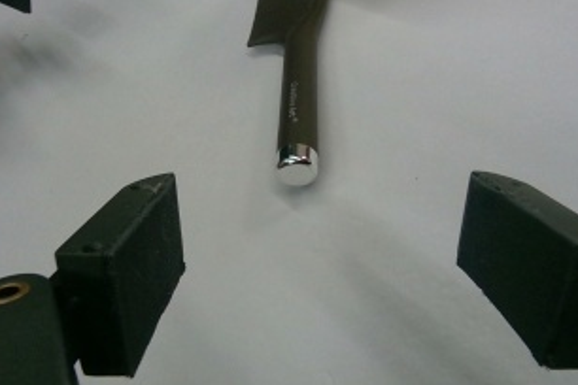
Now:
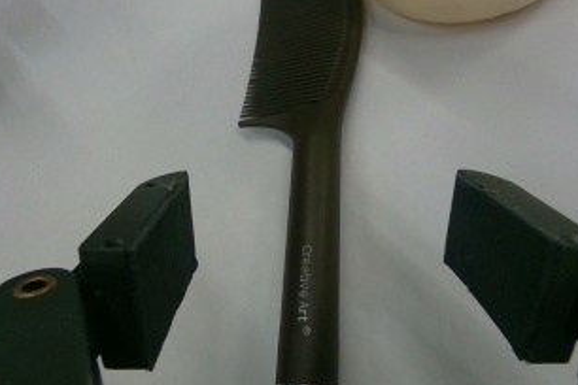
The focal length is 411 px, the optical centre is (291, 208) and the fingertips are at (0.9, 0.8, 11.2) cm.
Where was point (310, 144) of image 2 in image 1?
[296, 41]
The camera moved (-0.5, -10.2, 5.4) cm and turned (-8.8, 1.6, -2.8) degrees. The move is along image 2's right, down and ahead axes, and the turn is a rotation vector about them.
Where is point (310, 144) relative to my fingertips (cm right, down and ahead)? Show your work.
Same point in image 1: (296, 41)
Lens distortion: small
Without the rotation = (296, 41) rotated by (8.8, -1.6, 2.8) degrees = (295, -38)
Shift in y = -38 - 144 = -182 px
Pixels from centre = -38 - 208 = -246 px
Depth = (focal length · move down - pixels from centre · move ahead) / shift = (411 · (-10.2) - (-246) · 5.4) / (-182) = (-4192.2 - (-1328.4)) / (-182) = -2863.8 / (-182) = 15.7 cm
Right of the camera = (x - centre x) · depth / focal length = (310 - 291) · 15.7 / 411 = 0.7 cm
Down from the camera = (y - centre y) · depth / focal length = (144 - 208) · 15.7 / 411 = -2.4 cm
Offset = (right, down, depth) - fingertips = (0.7, -2.4, 15.7) - (0.9, 0.8, 11.2) = (-0.2, -3.2, 4.5) cm
If I closed now, would that point be between the fingertips? no
